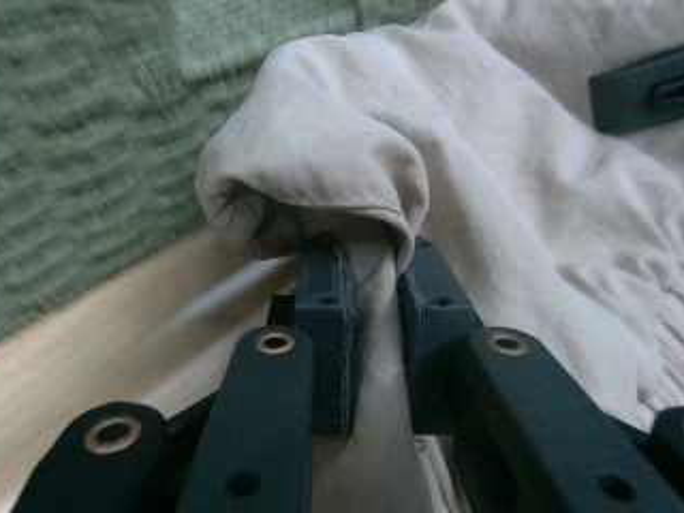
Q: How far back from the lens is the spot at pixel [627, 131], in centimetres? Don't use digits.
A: twenty centimetres
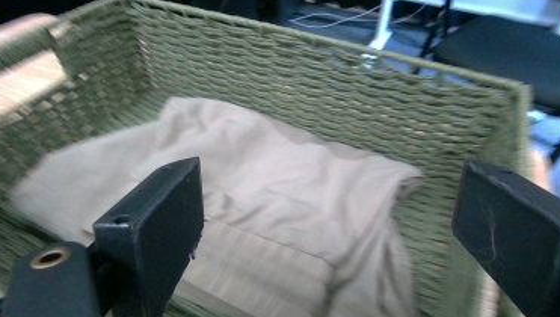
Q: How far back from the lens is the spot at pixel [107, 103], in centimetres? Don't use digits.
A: thirty-seven centimetres
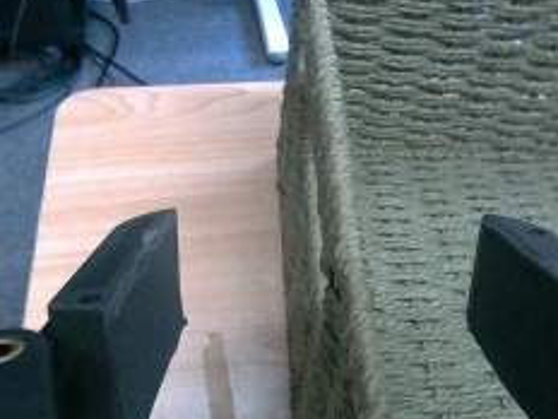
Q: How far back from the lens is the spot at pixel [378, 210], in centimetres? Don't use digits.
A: twenty-eight centimetres
